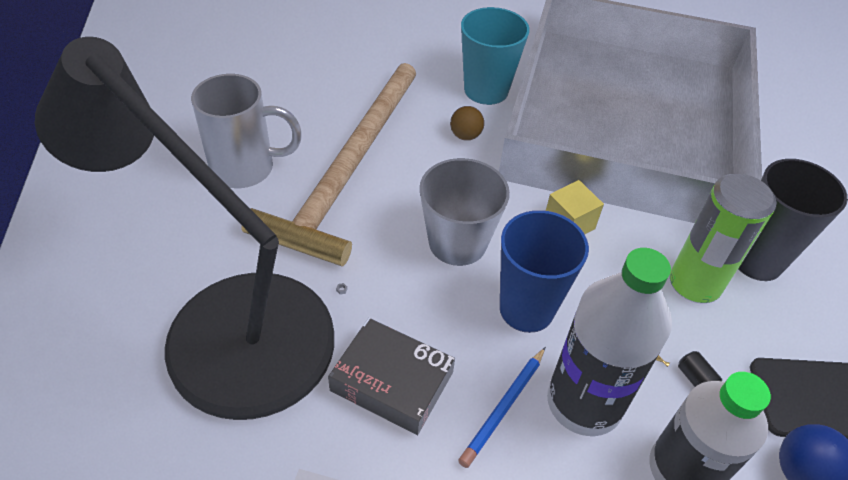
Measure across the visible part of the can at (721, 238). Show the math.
Physical size ≈ 5.0 cm
Opposite edges: (694, 225), (747, 251)
Apparent size = sqrt((747 - 694)^2 + (251 - 225)^2) = 59 px
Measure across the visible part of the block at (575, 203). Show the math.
Physical size ≈ 5.2 cm
Opposite edges: (555, 191), (599, 217)
Apparent size = sqrt((599 - 555)^2 + (217 - 191)^2) = 51 px
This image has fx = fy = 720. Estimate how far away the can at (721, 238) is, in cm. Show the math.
Distance from the camera = focal length * physical size / apparent size = 720 * 5.0 / 59 = 61.0 cm
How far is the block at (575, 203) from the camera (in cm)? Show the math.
Distance from the camera = focal length * physical size / apparent size = 720 * 5.2 / 51 = 73.4 cm
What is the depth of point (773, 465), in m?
0.61
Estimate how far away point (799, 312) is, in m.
0.71
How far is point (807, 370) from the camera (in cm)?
65.8
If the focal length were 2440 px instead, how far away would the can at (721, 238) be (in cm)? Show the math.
Distance from the camera = focal length * physical size / apparent size = 2440 * 5.0 / 59 = 206.8 cm
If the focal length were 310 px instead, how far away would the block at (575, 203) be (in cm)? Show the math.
Distance from the camera = focal length * physical size / apparent size = 310 * 5.2 / 51 = 31.6 cm
